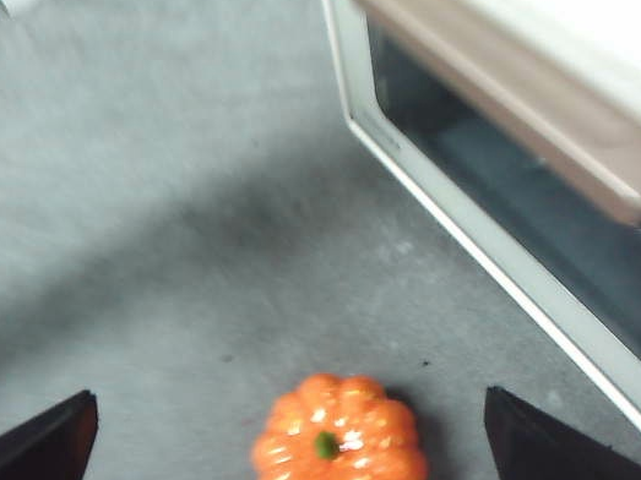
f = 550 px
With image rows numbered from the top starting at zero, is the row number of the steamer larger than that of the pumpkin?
No

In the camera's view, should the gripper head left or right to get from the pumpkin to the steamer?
Right

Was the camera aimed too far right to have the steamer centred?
No

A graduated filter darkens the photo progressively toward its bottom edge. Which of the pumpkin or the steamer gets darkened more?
The pumpkin

